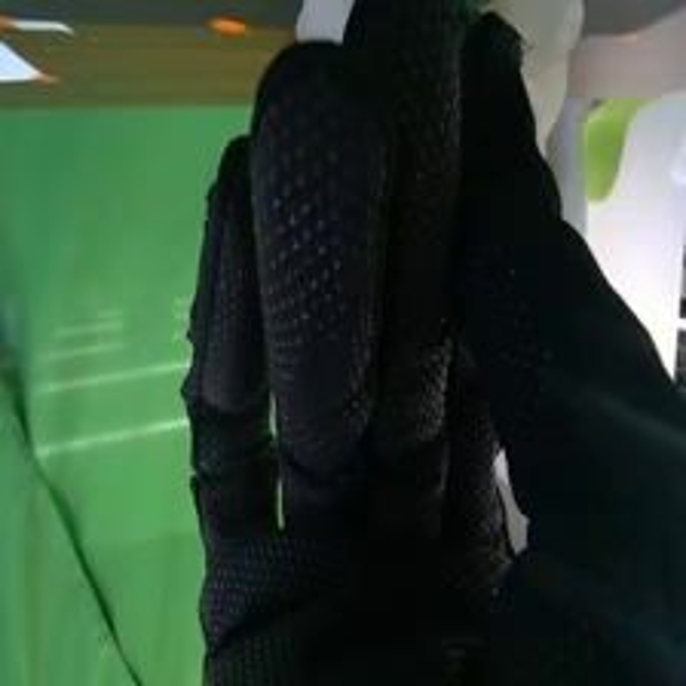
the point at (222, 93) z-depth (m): 0.30
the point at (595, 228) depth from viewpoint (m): 2.33
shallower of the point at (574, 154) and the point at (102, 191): point at (102, 191)
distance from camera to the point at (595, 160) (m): 2.27
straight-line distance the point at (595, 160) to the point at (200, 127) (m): 2.44
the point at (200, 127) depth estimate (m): 1.07
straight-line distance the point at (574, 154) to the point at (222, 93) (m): 2.72
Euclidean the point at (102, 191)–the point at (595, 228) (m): 2.76
